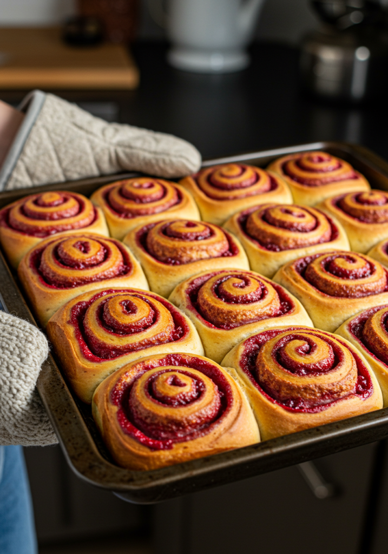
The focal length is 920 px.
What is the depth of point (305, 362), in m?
0.465
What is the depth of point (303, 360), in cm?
46.6
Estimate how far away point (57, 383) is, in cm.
45.3
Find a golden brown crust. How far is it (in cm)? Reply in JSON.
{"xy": [168, 415], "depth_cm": 43.6}
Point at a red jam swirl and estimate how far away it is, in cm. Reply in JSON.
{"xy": [301, 368], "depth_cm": 46.4}
